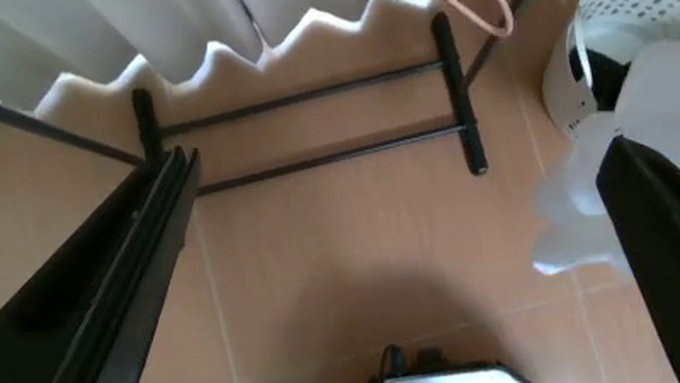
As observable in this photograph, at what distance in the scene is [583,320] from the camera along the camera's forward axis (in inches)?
50.29

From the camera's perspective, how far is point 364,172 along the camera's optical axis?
1.341m

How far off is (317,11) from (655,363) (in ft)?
3.736

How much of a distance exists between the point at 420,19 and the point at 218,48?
0.503m

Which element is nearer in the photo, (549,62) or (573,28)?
(573,28)

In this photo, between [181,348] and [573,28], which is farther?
[181,348]

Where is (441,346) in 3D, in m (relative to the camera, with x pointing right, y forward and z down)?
(0.235, 1.288, 0.355)

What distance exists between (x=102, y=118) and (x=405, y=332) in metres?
0.893

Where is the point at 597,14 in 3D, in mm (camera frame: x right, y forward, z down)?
(589, 1251, -405)

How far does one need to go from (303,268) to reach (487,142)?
529 millimetres

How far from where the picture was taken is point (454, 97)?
1327 mm

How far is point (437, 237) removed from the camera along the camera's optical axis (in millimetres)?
1315

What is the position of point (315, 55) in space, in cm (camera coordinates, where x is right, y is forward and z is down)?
(-5.8, 137.5, -33.6)

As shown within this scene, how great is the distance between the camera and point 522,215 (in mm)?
1308

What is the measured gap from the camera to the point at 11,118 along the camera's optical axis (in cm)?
76.5

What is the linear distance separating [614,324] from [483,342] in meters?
0.306

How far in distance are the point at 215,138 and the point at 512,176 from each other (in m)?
0.719

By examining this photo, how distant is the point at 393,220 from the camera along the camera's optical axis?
1.325 metres

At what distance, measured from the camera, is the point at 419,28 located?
1369mm

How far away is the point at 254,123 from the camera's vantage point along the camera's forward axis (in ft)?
4.476
